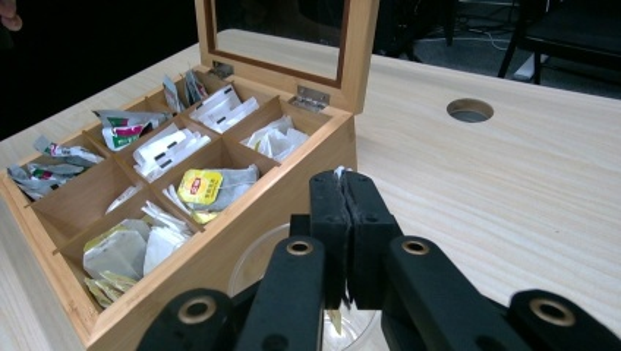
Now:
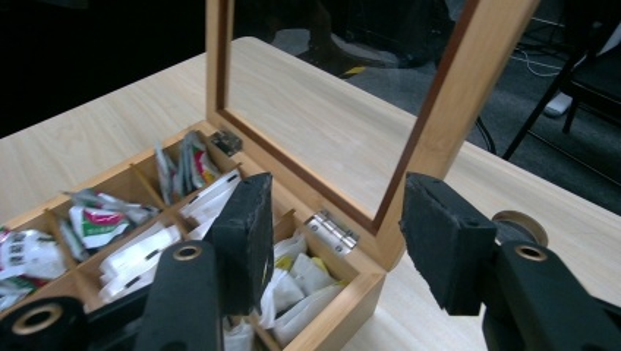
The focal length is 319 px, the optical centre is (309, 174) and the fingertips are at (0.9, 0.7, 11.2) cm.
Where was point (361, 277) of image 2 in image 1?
[334, 118]
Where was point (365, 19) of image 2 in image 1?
out of view
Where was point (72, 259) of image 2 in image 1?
[109, 152]
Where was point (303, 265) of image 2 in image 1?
[292, 133]
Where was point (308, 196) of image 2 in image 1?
[288, 84]
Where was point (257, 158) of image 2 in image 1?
[245, 74]
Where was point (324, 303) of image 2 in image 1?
[307, 139]
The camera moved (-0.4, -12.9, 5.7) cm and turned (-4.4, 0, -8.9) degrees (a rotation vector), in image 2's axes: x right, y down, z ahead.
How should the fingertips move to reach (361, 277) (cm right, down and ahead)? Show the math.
In image 1: (334, 118)
Lens distortion: small
Corrected for the turn = (334, 118) rotated by (4.4, 0, 8.9) degrees = (345, 97)
Shift in y = 97 - 277 = -180 px
Pixels from centre = 97 - 174 = -77 px
Depth = (focal length × move down - pixels from centre × move ahead) / shift = (319 × (-12.9) - (-77) × 5.7) / (-180) = (-4115.1 - (-438.9)) / (-180) = -3676.2 / (-180) = 20.4 cm
Right of the camera = (x - centre x) × depth / focal length = (361 - 309) × 20.4 / 319 = 3.3 cm
Down from the camera = (y - centre y) × depth / focal length = (277 - 174) × 20.4 / 319 = 6.6 cm
Offset = (right, down, depth) - fingertips = (3.3, 6.6, 20.4) - (0.9, 0.7, 11.2) = (2.4, 5.9, 9.2) cm
Would the fingertips close on that exact spot? no
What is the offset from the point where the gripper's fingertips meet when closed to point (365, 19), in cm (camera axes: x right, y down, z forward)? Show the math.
In image 1: out of view, so can't triangulate
Depth by eye ≈ 17.5 cm
Right of the camera = (x - centre x) × depth / focal length = (365 - 309) × 17.5 / 319 = 3.1 cm
Down from the camera = (y - centre y) × depth / focal length = (19 - 174) × 17.5 / 319 = -8.5 cm
Offset = (right, down, depth) - fingertips = (3.1, -8.5, 17.5) - (0.9, 0.7, 11.2) = (2.2, -9.2, 6.3) cm
Would the fingertips close on that exact spot? no
